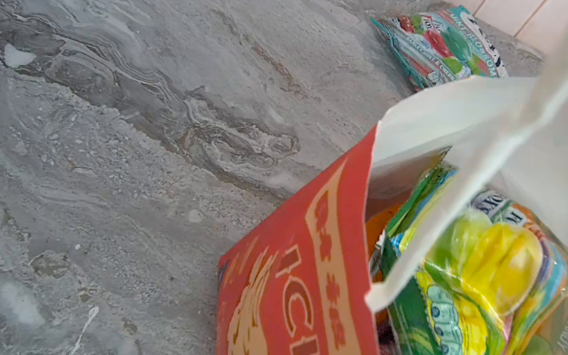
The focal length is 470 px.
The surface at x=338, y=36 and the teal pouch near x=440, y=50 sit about 11.6 centimeters from each other.
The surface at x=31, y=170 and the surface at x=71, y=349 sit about 12.1 centimeters from each other.
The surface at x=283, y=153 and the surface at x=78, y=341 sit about 19.3 centimeters from each other.
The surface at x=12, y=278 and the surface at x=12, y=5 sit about 21.4 centimeters from each other.
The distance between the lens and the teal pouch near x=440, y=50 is 49.4 centimeters.
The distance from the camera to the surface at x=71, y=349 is 33.6 centimeters.
